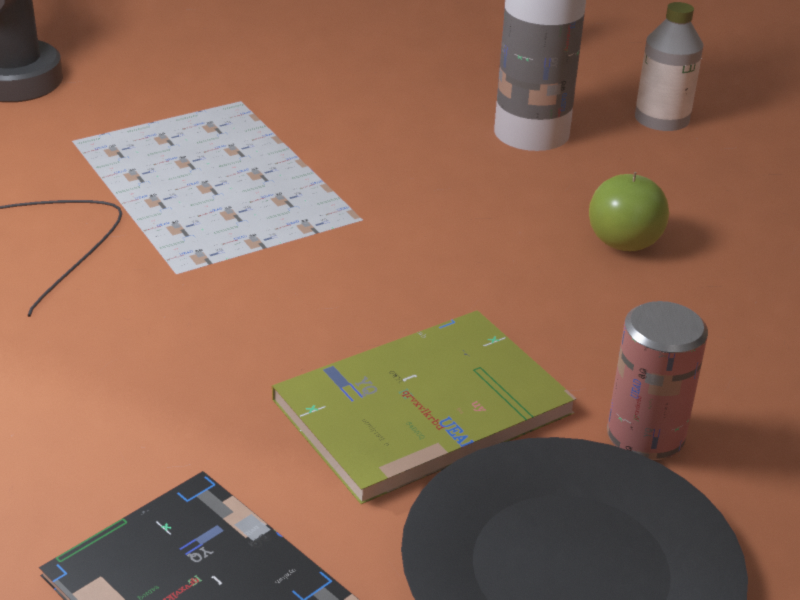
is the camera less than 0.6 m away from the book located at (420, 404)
No.

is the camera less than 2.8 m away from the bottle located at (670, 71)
Yes.

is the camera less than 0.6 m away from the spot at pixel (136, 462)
No.

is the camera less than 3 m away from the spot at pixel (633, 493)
Yes.

